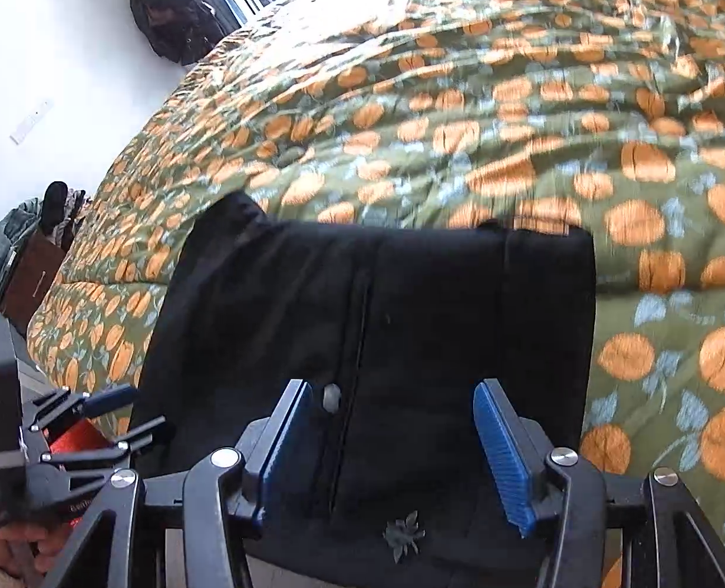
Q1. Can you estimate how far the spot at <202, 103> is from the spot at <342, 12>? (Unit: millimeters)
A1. ~428 millimeters.

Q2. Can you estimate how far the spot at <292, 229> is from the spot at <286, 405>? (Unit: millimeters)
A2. ~153 millimeters.

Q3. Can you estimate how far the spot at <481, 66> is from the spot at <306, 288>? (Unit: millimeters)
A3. ~344 millimeters.

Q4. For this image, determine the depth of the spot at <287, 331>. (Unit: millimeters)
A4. ~203 millimeters.

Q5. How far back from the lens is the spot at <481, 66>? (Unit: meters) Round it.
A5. ~0.35 meters.

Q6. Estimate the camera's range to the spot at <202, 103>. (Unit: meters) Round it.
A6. ~0.75 meters.

